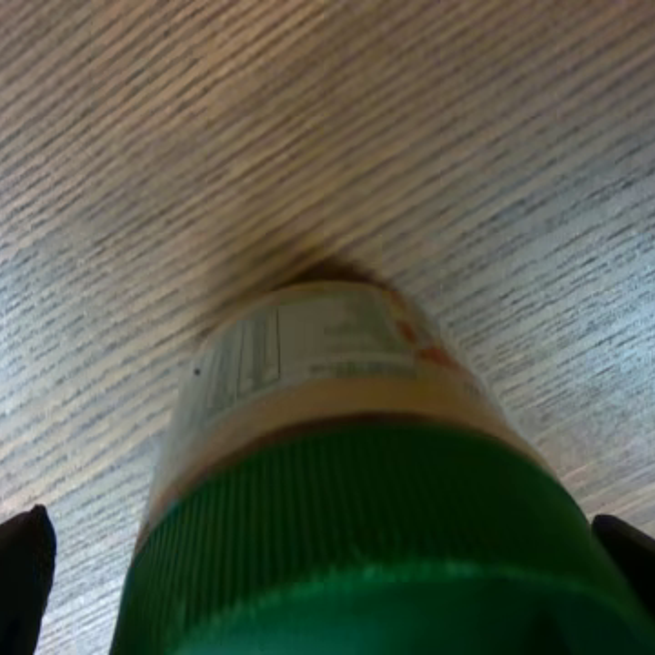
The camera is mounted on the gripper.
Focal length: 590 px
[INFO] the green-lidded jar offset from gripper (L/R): right: 0.5 cm
